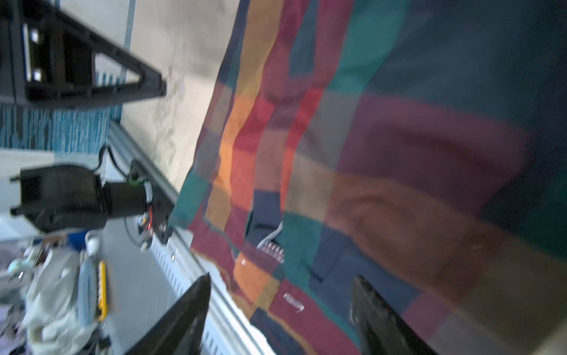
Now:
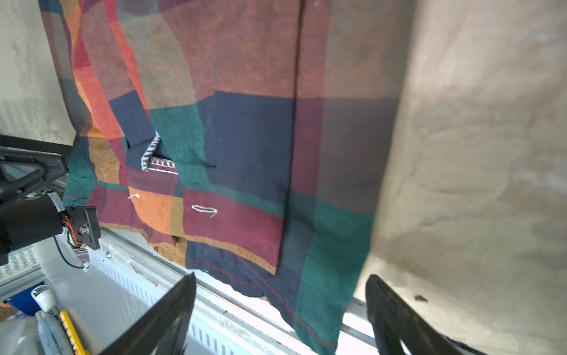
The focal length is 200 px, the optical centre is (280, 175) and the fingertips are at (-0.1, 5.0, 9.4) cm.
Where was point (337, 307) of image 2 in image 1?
out of view
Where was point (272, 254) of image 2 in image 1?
out of view
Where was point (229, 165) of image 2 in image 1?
[335, 290]
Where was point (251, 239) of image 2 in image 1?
[323, 347]
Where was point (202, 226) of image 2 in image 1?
[286, 313]
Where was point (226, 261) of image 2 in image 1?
[289, 345]
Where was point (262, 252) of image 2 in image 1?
out of view
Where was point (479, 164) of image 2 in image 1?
out of view
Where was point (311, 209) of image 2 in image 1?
out of view
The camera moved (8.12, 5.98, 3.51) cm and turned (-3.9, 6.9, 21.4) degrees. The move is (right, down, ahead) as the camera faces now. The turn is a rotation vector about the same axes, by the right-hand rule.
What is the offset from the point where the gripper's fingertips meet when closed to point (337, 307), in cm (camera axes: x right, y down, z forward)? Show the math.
In image 1: out of view, so can't triangulate
Depth by eye: about 11.5 cm
Right of the camera: about 3.3 cm
Down from the camera: about 7.1 cm
From the fingertips = (right, down, depth) - fingertips = (3.3, 7.1, 11.5) - (-0.1, 5.0, 9.4) = (3.4, 2.1, 2.1) cm
If I closed now, would that point be between the fingertips? no
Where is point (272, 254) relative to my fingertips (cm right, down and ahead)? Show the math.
In image 1: out of view, so can't triangulate
Depth by eye: about 13.2 cm
Right of the camera: about -0.5 cm
Down from the camera: about 4.9 cm
From the fingertips = (right, down, depth) - fingertips = (-0.5, 4.9, 13.2) - (-0.1, 5.0, 9.4) = (-0.4, -0.1, 3.8) cm
If I closed now, would that point be between the fingertips? no
